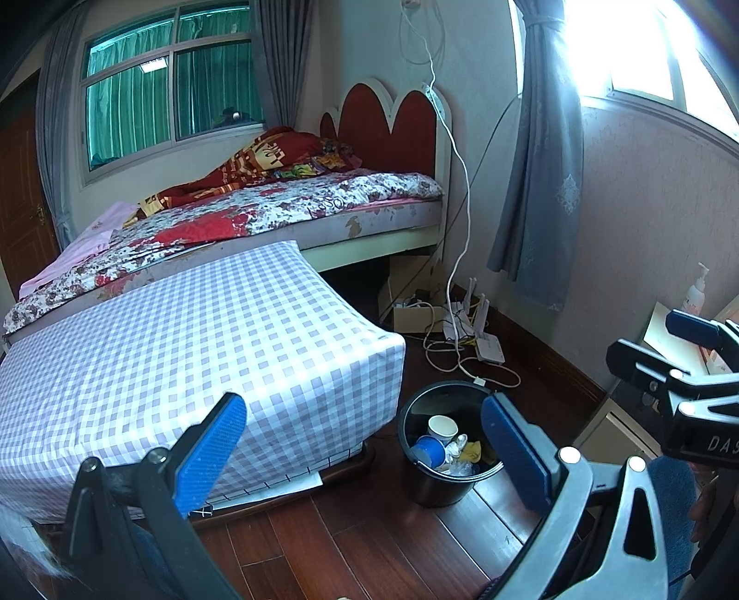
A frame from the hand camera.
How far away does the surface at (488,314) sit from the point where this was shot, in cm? 111.7cm
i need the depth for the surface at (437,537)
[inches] 19.1in
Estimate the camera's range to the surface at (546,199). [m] 0.589m
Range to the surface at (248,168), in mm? 1445mm
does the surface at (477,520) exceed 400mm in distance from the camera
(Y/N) Y
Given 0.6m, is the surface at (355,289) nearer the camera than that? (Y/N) N
